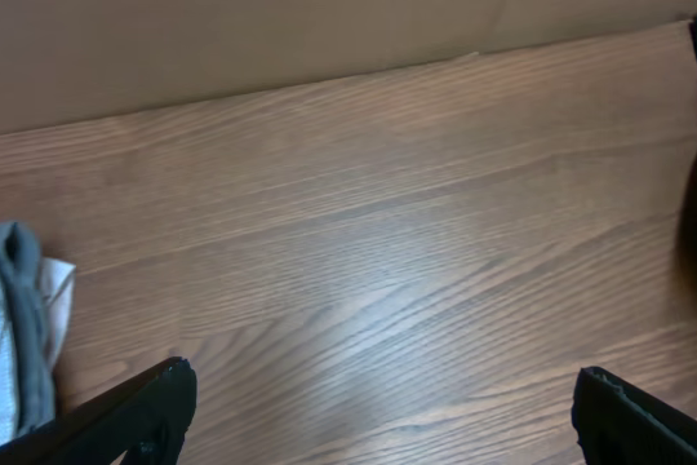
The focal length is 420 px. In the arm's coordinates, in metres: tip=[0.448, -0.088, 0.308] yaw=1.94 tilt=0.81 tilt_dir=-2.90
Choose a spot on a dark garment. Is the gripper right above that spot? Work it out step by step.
Dark garment: at (12, 243)
Where the gripper would land: (338, 383)
Gap right in the image ≈ -0.259 m
Gap up in the image ≈ 0.097 m
Image right, in the arm's axes = (cos(yaw), sin(yaw)) = (cos(1.94), sin(1.94)) = (-0.361, 0.933)
Image up, in the arm's axes = (-sin(yaw), cos(yaw)) = (-0.933, -0.361)
Move = gap right * image right + gap up * image up = -0.259 * (-0.361, 0.933) + 0.097 * (-0.933, -0.361) = (0.003, -0.277) m
Goal = tip + move = (0.448, -0.088) + (0.003, -0.277) = (0.451, -0.365) m
Length of the move = sqrt(0.003^2 + (-0.277)^2) = 0.277 m
Lined up (within 0.02 m)? 0.277 >= 0.02, so no
